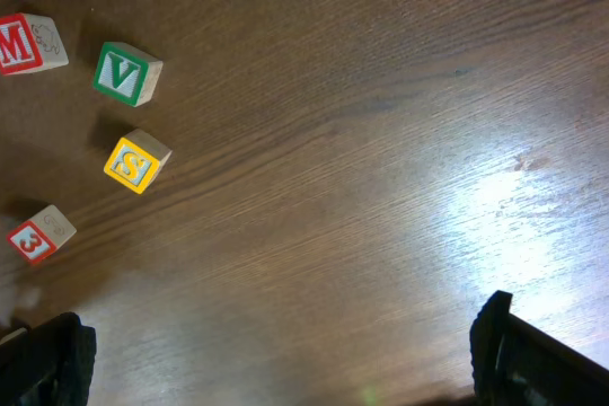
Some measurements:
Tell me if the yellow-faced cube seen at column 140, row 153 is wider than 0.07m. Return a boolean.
False
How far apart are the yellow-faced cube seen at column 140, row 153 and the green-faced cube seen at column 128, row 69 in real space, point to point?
About 0.054m.
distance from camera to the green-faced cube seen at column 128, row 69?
About 0.226m.
